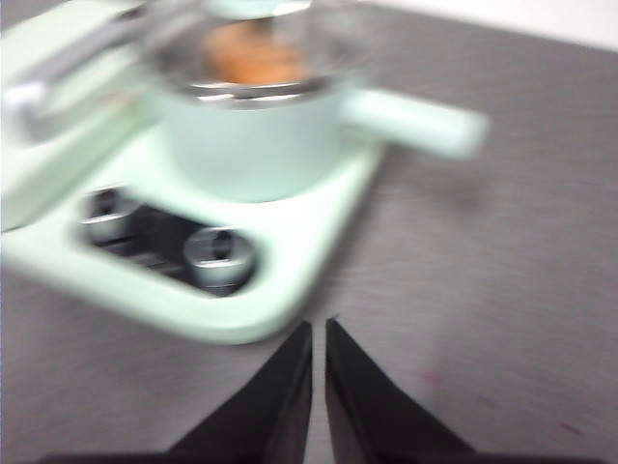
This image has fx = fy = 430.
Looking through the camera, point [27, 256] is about 27.9 centimetres away.
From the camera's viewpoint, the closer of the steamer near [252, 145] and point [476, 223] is the steamer near [252, 145].
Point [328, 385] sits 11.1 centimetres from the camera.
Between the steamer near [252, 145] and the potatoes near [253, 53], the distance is 6.5 centimetres.
